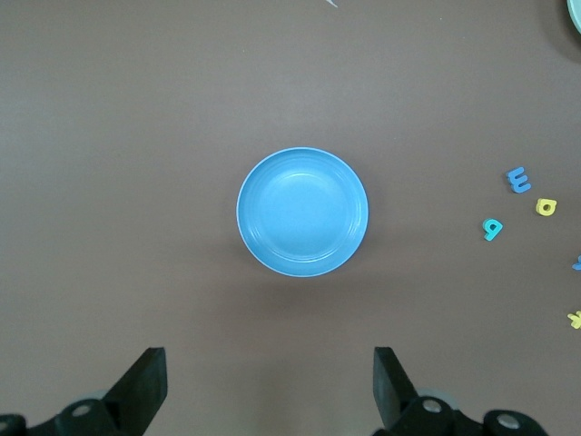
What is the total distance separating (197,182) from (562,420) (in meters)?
0.73

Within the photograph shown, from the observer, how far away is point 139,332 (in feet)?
1.97

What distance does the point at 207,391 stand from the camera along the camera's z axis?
24.13 inches

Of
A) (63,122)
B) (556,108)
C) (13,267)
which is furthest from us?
(13,267)

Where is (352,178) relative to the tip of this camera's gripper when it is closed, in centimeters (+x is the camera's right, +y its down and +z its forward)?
(9.7, -12.6, 35.1)

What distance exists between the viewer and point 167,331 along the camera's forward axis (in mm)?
596

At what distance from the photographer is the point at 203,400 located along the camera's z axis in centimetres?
61.6

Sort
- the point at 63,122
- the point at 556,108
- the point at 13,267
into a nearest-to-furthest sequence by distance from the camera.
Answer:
the point at 556,108 < the point at 63,122 < the point at 13,267

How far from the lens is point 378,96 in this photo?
1.694 feet

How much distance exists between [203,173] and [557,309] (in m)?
0.60

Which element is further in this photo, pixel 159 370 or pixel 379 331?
pixel 379 331

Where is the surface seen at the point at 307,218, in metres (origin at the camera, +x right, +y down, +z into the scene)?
(0.022, -0.006, 0.546)

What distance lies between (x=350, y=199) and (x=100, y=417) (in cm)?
46.3

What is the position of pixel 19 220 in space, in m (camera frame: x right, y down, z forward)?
(-0.450, -0.003, 0.573)

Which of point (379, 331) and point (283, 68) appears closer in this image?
point (283, 68)

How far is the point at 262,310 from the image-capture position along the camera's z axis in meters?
0.58

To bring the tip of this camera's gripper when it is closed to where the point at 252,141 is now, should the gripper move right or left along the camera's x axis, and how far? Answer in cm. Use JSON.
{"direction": "left", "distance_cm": 5.1}

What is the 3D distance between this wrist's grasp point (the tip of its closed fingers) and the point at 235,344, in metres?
0.46

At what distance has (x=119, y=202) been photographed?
56.1 cm

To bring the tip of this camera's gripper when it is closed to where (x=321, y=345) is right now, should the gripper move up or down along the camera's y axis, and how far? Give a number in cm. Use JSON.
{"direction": "down", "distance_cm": 14.5}

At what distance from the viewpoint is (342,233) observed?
544 millimetres

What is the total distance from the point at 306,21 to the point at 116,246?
1.498ft

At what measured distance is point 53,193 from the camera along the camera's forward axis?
0.56 m

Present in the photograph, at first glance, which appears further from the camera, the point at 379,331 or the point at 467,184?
the point at 379,331

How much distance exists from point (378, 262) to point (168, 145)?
376mm

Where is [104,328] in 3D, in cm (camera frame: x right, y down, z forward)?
(-32.4, 18.3, 60.1)

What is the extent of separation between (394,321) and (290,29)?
0.48 metres
